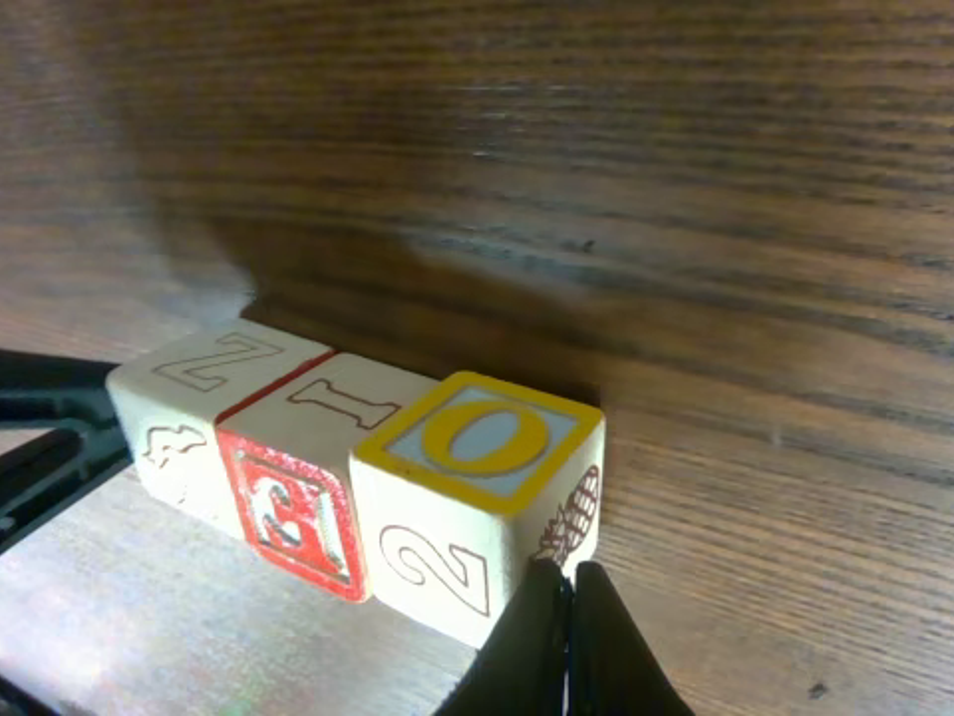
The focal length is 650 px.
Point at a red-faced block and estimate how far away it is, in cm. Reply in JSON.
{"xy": [287, 440], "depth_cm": 10.5}
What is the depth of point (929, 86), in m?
0.071
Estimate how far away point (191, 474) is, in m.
0.119
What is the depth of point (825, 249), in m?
0.083
